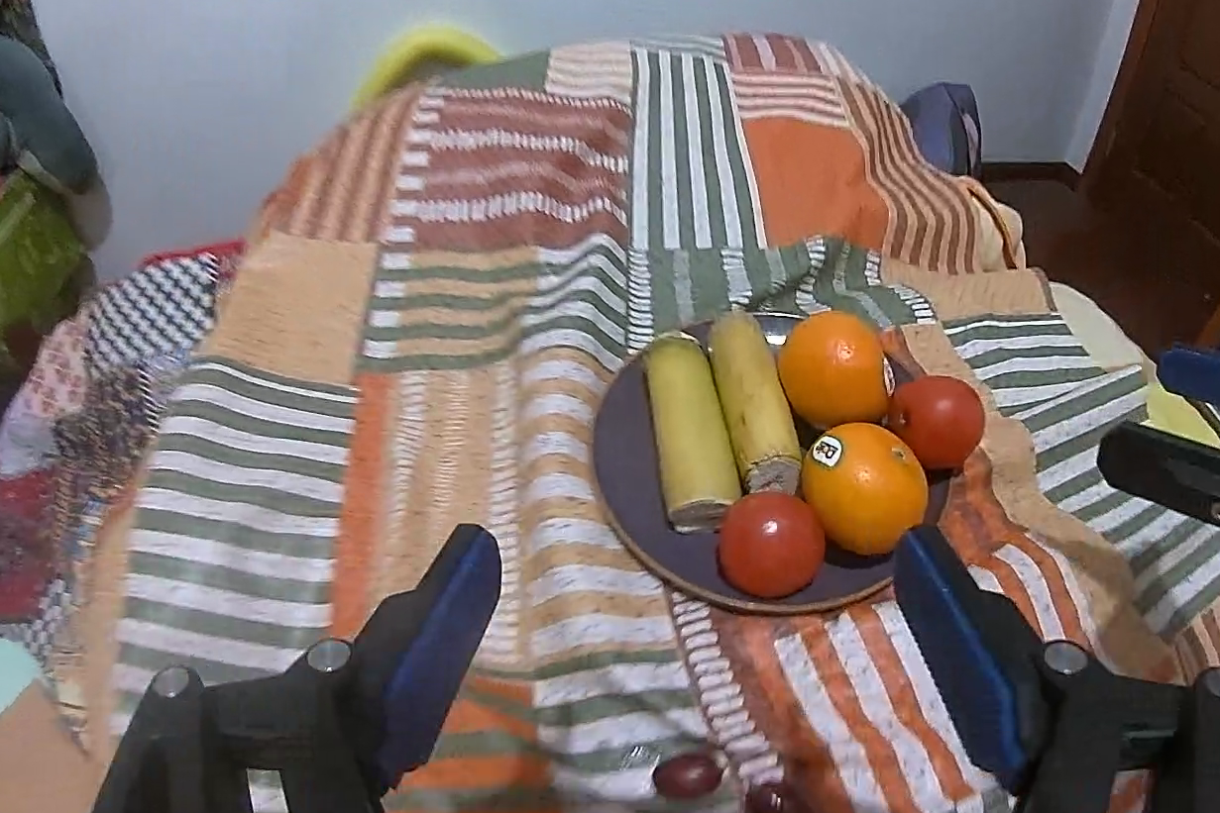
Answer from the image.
<question>Where should a robot be, left or right of the orange at (865, 485), to push it away from the side edge of the picture it's nearest?
1. right
2. left</question>
<answer>1</answer>
<question>To find the orange at (865, 485) in a copy of this photo flipped top-to-bottom, should you look on the right or left?
1. right
2. left</question>
<answer>1</answer>
